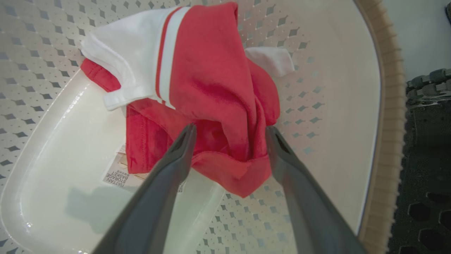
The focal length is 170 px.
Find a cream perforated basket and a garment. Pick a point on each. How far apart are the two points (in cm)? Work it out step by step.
Cream perforated basket: at (340, 125), depth ≈ 11.5 cm
Garment: at (212, 90), depth ≈ 11.0 cm
Offset in the image plane ≈ 8.9 cm
Depth offset = 11.5 − 11.0 = 0.5 cm
Straight-line distance = √(offset in the image plane² + depth offset²) = √(8.9² + 0.5²) = 8.9 cm
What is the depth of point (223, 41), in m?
0.106
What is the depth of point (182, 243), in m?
0.182
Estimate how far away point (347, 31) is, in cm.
11.1
